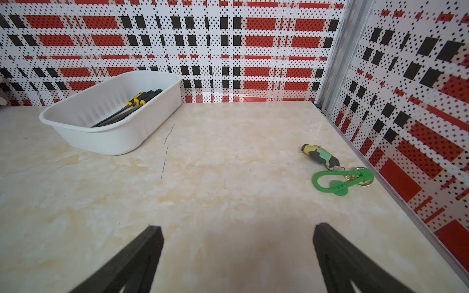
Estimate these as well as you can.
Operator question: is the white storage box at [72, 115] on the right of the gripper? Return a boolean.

False

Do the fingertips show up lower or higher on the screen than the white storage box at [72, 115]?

Lower.

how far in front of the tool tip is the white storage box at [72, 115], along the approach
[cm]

24.7 centimetres.

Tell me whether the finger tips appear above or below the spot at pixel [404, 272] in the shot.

Above.

